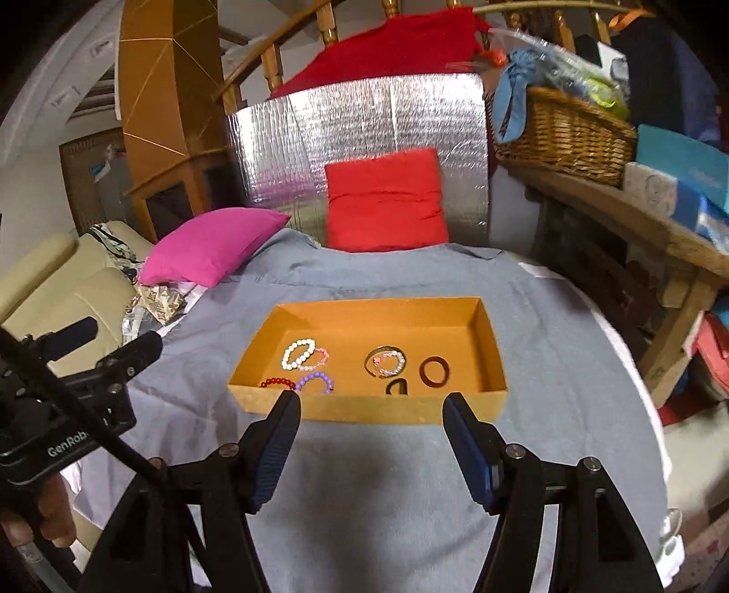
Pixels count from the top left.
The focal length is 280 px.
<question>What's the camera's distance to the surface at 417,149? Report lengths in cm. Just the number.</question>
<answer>86.6</answer>
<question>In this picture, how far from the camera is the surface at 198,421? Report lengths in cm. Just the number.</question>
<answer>37.2</answer>
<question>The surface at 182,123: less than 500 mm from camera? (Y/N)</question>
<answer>N</answer>
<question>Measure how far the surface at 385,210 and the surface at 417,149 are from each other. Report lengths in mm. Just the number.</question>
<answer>284</answer>
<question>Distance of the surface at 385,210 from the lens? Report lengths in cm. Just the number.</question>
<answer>86.7</answer>
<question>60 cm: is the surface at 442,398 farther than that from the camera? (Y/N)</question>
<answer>N</answer>
